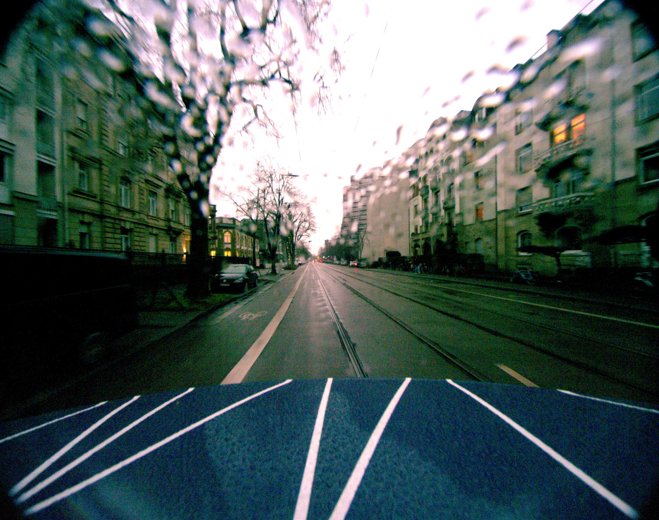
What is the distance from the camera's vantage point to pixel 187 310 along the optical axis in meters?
7.26

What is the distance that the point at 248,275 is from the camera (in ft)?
42.0

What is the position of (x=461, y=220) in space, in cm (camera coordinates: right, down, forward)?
(1508, -491, 2670)

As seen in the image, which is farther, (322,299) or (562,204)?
(562,204)

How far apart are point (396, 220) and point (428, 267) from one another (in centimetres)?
3392

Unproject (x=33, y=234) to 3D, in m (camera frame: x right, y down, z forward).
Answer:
(-15.29, -1.41, 11.90)

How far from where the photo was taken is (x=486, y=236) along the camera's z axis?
2352 cm

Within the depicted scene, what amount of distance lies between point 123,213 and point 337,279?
676 inches

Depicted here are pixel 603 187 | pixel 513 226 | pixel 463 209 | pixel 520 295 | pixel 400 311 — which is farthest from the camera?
pixel 463 209

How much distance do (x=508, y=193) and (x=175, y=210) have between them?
32641mm

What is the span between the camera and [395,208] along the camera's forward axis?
2172 inches

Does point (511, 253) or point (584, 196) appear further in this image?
point (511, 253)

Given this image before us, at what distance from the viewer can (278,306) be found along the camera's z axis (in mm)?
8577

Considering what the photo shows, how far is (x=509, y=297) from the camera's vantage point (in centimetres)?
1007

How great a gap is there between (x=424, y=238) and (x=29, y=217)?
34.9m

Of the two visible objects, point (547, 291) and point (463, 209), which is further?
point (463, 209)

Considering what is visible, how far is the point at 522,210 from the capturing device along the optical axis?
20.1m

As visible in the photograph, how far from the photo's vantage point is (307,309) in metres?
7.82

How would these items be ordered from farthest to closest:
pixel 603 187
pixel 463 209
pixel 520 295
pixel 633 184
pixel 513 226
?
1. pixel 463 209
2. pixel 513 226
3. pixel 603 187
4. pixel 633 184
5. pixel 520 295

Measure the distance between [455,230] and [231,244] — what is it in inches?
1460

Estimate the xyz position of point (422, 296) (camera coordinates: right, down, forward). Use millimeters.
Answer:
(4066, 1516, 10311)

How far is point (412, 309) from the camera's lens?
766cm

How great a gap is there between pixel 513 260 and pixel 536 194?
18.5 feet
